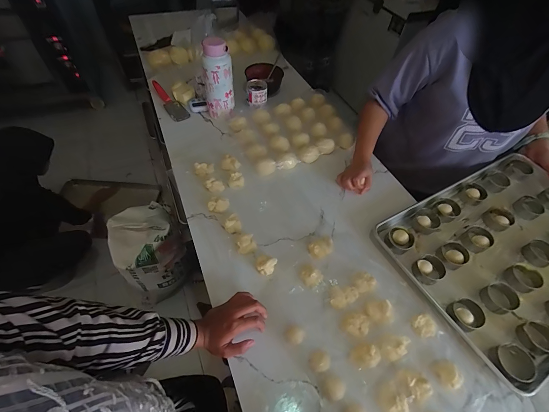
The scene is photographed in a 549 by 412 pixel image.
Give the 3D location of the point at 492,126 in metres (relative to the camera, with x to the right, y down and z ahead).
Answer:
(0.535, -0.196, 0.681)

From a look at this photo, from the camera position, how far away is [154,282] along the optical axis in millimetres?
1158

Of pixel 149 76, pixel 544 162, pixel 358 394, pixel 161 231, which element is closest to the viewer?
pixel 358 394

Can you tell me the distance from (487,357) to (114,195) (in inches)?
74.38

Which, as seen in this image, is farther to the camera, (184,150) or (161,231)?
(161,231)

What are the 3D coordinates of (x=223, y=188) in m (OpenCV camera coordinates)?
(-0.138, -0.049, 0.755)

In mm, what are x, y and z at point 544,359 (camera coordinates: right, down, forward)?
(516, 294, 530)

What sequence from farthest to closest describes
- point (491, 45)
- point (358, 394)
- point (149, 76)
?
point (149, 76) → point (491, 45) → point (358, 394)

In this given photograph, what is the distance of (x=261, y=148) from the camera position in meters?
0.818

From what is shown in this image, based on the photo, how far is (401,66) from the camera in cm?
71.6

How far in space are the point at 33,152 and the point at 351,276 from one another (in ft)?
5.450

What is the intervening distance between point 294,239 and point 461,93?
53.3 cm

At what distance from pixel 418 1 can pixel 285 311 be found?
194.8cm

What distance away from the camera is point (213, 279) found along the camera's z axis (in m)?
0.572

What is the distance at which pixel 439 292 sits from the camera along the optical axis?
63.8cm

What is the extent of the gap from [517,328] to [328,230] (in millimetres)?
433

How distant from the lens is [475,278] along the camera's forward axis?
2.117 ft

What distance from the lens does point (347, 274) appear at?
60.4 centimetres

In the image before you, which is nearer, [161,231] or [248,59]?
[161,231]

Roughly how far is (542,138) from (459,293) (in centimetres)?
56.0

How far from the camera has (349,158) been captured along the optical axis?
0.867 metres

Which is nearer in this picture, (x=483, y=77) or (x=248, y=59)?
(x=483, y=77)

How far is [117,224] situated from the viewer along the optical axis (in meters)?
1.120
